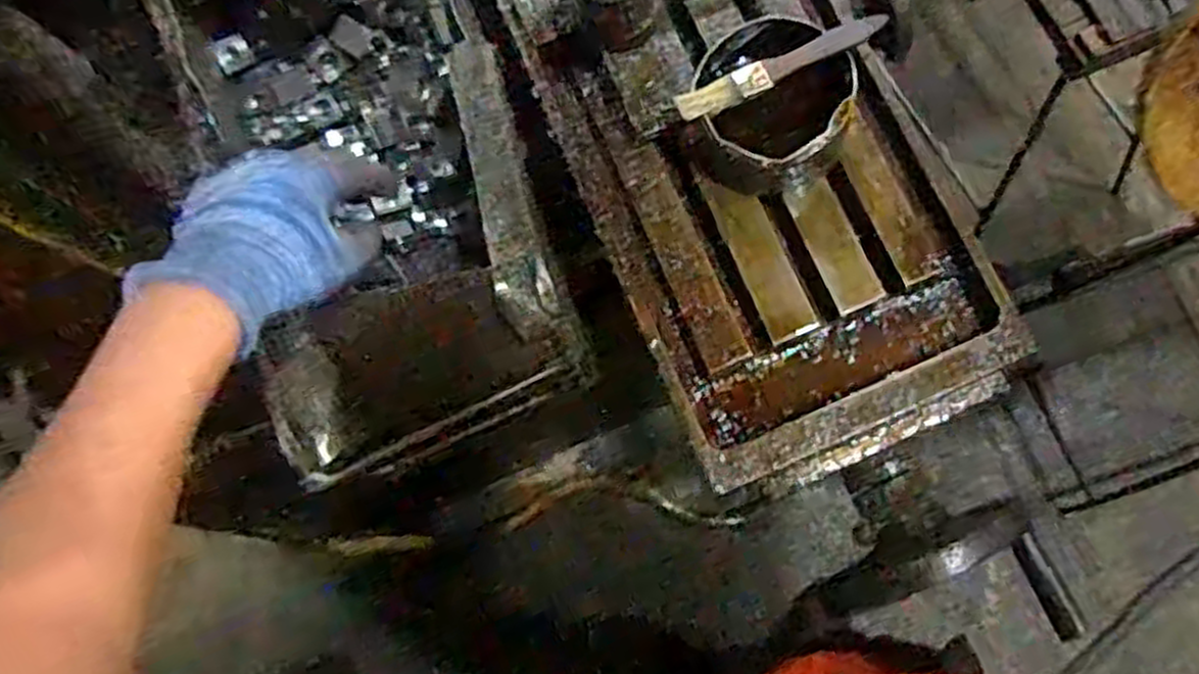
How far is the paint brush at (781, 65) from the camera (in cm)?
53.8
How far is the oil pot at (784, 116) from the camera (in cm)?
56.3
